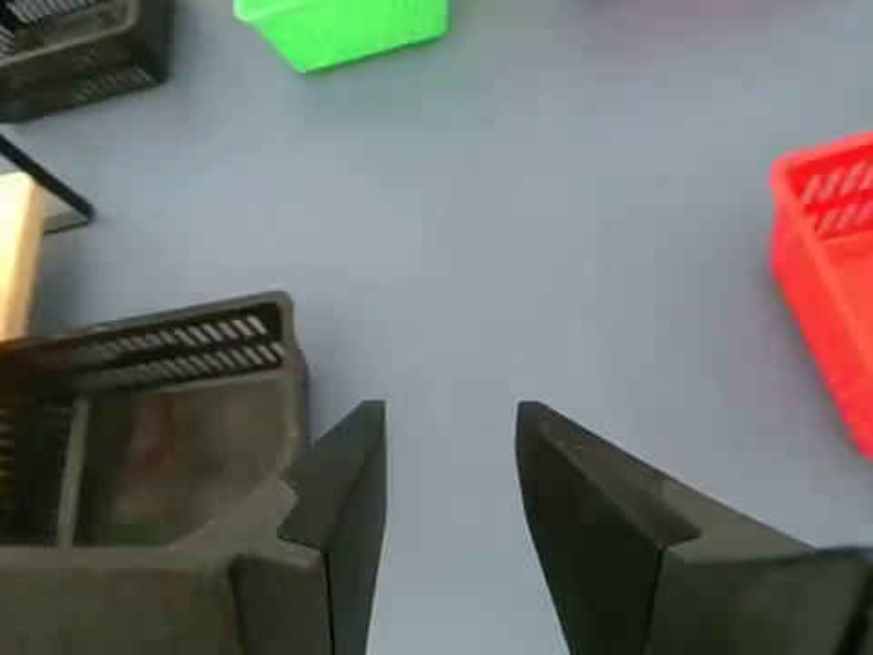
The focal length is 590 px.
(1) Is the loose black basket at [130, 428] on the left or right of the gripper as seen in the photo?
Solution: left
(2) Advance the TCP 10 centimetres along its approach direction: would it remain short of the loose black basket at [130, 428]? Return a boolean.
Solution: true
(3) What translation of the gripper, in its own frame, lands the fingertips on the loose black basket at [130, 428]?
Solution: 14.6 centimetres left, 9.0 centimetres down, 16.4 centimetres forward
